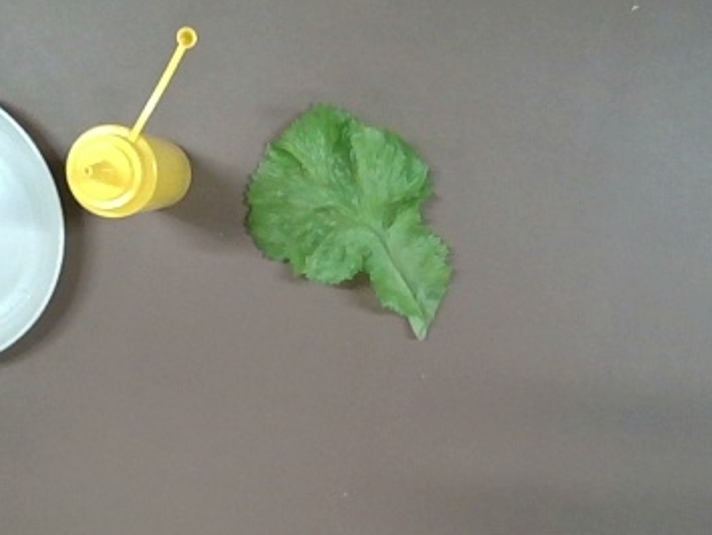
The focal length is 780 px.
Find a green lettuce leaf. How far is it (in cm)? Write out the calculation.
Location: (336, 192)
Edges: (262, 161), (449, 258)
Apparent size = √((449 - 262)² + (258 - 161)²) = 211 px
True size ≈ 14.4 cm
Depth = focal length · true size / apparent size = 780 · 14.4 / 211 = 53.2 cm
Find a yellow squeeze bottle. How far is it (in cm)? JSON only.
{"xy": [123, 171], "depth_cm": 39.0}
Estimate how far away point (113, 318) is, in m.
0.561
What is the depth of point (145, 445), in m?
0.579
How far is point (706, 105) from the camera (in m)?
0.514
